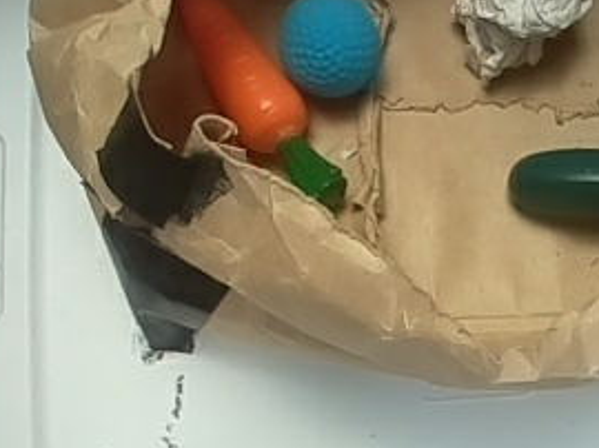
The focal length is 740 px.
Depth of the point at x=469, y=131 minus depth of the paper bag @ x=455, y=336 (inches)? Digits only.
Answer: 5.8
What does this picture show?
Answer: It shows a few colourful objects, including a toy carrot and a blue ball, lying inside crumpled brown paper on a white surface.
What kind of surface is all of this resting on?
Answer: A white, flat surface
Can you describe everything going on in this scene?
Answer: A crumpled brown paper bag or paper-lined container lies open on a white surface, with black patches on its left side. Inside are an orange toy carrot with a green top, a textured blue ball, a dark green rounded object and a crumpled piece of whitish-grey material. Some small dark handwriting is visible on the white surface below.
